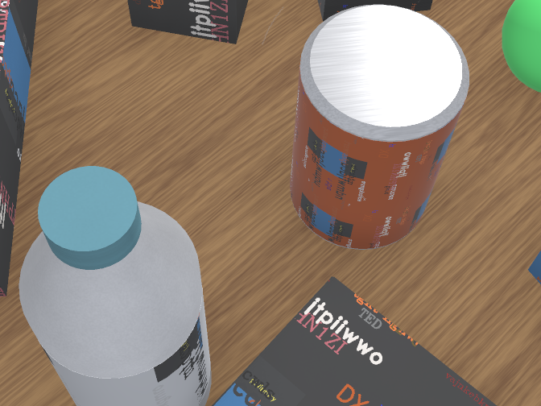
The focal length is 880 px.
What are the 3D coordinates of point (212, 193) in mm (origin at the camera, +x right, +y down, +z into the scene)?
(-31, -5, 469)

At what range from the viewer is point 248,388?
40.5cm

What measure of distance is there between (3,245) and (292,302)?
14.5cm

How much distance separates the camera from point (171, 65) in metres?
0.510

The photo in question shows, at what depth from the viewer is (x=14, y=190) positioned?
458mm

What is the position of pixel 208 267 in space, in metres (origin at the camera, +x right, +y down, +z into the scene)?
(-0.031, 0.033, 0.448)

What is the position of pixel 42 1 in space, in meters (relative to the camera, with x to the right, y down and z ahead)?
(-0.137, -0.121, 0.531)

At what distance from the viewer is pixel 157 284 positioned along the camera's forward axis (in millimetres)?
295

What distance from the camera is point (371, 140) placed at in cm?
36.2

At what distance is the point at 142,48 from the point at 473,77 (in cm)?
19.5

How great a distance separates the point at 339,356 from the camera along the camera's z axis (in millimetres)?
414

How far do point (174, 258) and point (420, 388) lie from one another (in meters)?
0.161

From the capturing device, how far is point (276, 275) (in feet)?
1.464

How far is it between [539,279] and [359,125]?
0.491 feet

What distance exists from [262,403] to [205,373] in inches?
1.37

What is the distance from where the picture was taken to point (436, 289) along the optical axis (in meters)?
0.444

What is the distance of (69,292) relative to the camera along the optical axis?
28.7 centimetres

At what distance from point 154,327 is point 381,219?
0.158m
